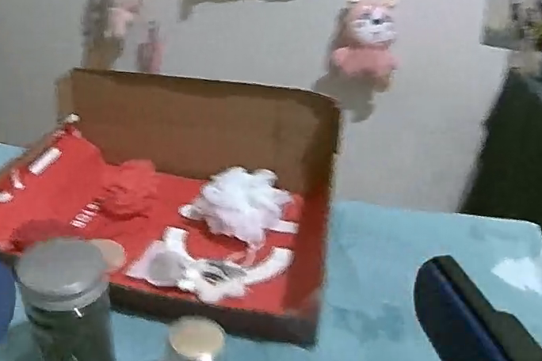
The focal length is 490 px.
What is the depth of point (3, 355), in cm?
34.2
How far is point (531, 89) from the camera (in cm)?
100.4
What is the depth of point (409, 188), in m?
1.407
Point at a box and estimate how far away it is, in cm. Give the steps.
Position in the image: (196, 127)
Edge pixels: (4, 167), (327, 222)
Span in the image = √((327 − 4)² + (222 − 167)²) = 328 px
Real span ≈ 37.1 cm
Distance from the camera = focal length × real span / span in the image = 490 × 37.1 / 328 = 55.4 cm
